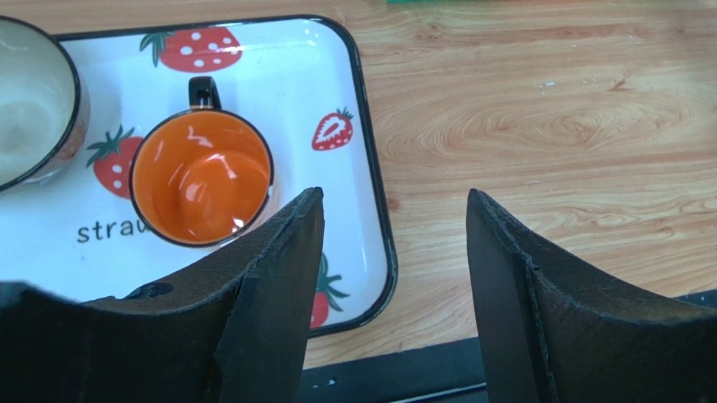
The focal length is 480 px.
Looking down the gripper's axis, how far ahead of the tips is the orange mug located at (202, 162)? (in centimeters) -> About 14.2 cm
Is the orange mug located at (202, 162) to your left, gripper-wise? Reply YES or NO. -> YES
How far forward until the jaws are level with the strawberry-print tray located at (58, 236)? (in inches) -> About 3.5 in
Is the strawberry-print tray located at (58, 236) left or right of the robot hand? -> Left
